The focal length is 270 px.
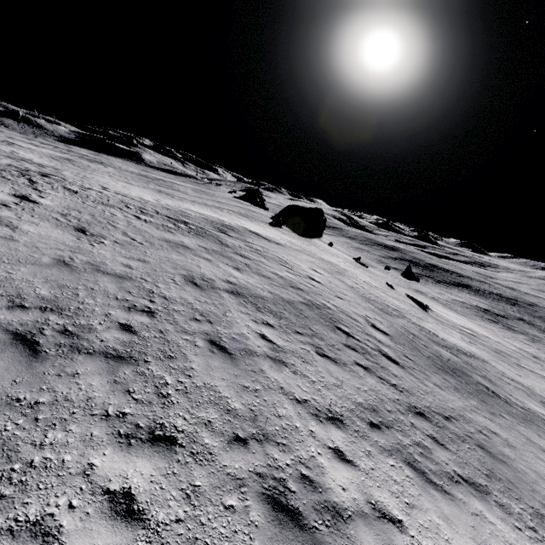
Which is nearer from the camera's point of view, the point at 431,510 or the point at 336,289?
the point at 431,510

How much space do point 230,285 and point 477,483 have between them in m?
10.1

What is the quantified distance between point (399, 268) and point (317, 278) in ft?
226

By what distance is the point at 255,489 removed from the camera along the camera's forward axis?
174 inches

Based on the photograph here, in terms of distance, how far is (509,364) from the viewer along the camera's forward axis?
21219 mm

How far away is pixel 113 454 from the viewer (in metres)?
4.12

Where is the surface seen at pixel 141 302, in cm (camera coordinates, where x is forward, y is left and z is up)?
(827, 396, -92)

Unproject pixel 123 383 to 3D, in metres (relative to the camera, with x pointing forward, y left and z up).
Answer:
(5.36, 2.92, -2.19)

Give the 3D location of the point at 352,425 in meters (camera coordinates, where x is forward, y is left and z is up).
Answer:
(6.92, -2.04, -3.88)

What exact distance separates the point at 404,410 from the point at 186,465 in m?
7.17

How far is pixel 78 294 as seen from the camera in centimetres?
755

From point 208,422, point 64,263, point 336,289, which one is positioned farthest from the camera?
point 336,289

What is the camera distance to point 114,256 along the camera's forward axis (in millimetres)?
10734

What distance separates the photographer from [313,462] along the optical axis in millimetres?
5273

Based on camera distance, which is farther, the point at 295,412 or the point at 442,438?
the point at 442,438

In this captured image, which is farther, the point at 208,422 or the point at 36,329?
the point at 36,329

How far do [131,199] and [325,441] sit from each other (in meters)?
24.5

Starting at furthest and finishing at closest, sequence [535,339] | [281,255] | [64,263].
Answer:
[535,339] → [281,255] → [64,263]

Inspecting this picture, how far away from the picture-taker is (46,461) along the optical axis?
12.3 feet

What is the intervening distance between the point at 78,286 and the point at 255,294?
6546 millimetres

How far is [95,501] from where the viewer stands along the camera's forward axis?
11.5 ft

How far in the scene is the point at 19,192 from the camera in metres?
14.6

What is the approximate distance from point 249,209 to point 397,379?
5488 cm
